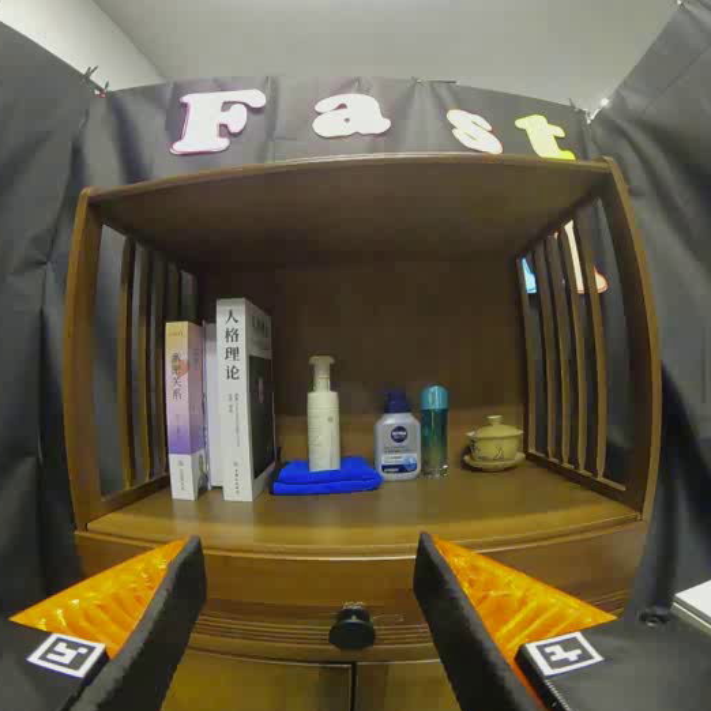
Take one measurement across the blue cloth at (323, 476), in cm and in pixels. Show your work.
Physical span: about 12.3 cm
Opposite edges: (275, 480), (376, 472)
Span in the image = sqrt((376 - 275)^2 + (480 - 472)^2) = 101 px
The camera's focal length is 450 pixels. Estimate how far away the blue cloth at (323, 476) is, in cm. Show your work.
Distance = focal length * physical span / span in the image = 450 * 12.3 / 101 = 54.8 cm
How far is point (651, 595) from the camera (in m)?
0.769
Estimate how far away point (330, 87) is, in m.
1.217
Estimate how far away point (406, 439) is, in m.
0.560
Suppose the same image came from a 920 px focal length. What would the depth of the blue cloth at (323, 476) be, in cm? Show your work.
Distance = focal length * physical span / span in the image = 920 * 12.3 / 101 = 112.0 cm
